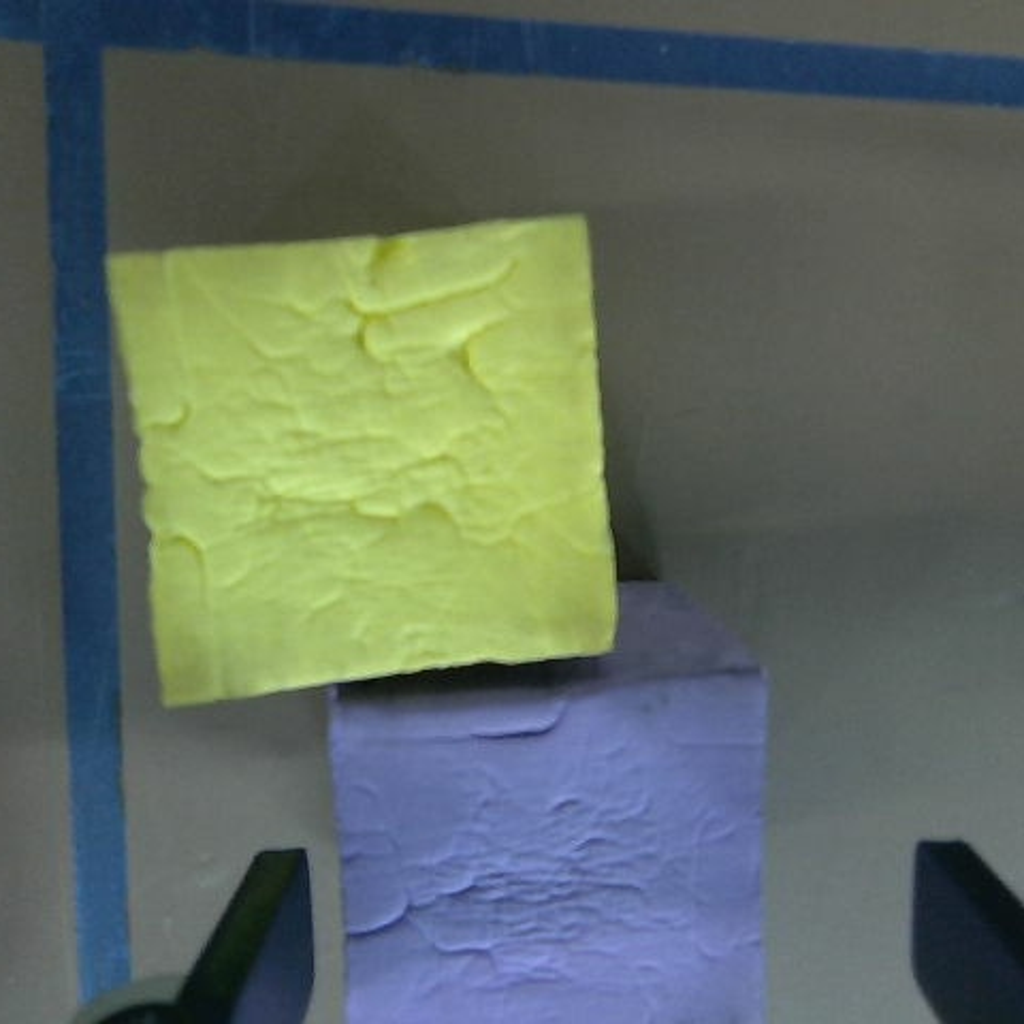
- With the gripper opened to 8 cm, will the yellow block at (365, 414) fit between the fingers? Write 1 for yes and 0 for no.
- 1
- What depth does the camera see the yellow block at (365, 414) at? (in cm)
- 12.8 cm.
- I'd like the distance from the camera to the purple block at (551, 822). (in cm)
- 14.0 cm.
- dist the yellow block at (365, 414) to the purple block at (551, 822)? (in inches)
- 2.5 in.
